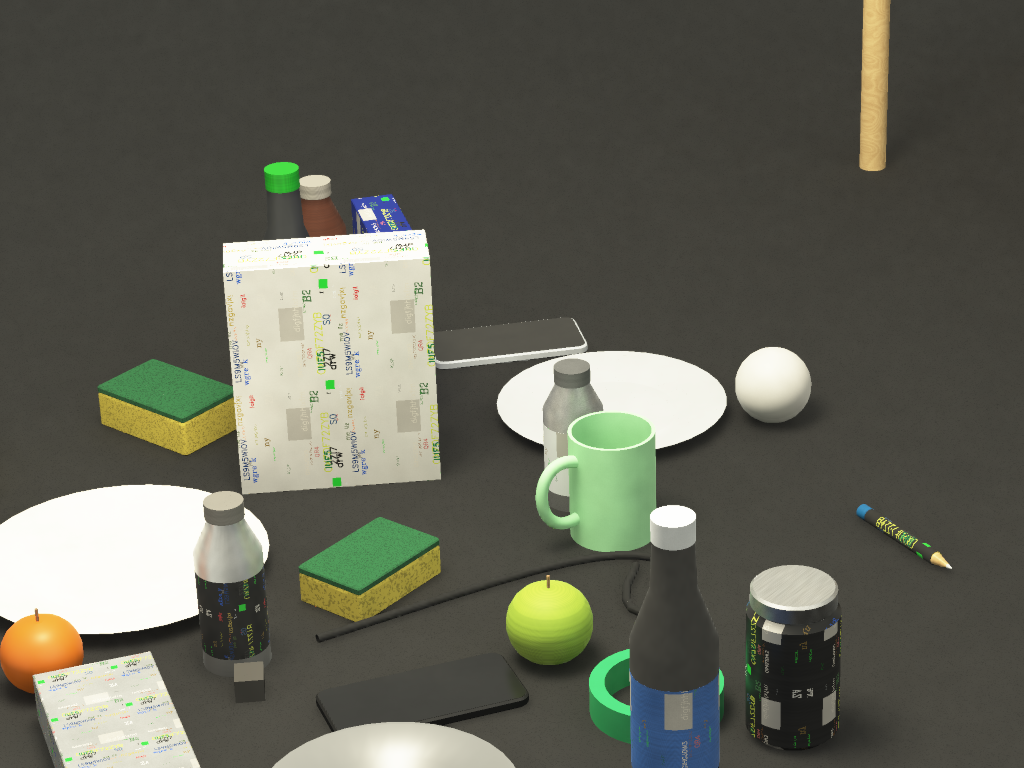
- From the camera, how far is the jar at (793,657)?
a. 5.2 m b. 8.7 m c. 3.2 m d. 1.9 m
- d.
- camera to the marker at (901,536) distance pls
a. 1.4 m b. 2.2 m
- b.
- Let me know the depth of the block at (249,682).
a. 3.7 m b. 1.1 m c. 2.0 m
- c.
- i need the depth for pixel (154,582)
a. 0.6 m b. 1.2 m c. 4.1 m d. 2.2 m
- d.
